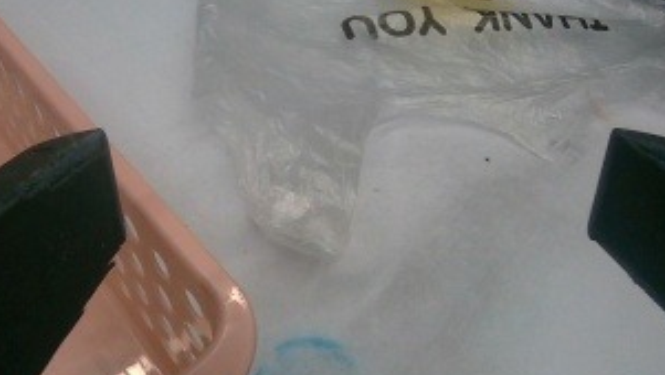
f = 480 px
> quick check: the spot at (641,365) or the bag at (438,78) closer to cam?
The nearer one is the spot at (641,365).
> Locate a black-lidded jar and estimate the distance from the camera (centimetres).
No black-lidded jar in view, so I can't say.
